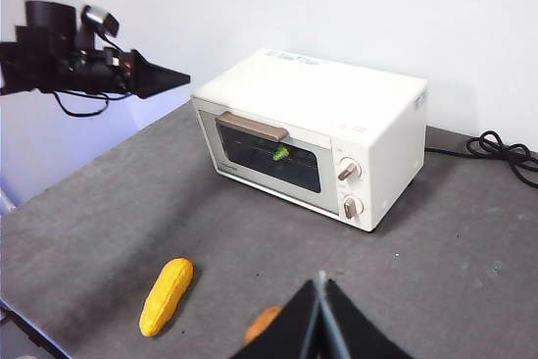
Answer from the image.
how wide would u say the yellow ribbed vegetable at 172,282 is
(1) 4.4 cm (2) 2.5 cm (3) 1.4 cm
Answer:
1
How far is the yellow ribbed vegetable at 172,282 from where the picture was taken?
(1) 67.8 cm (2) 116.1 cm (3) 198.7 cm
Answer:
1
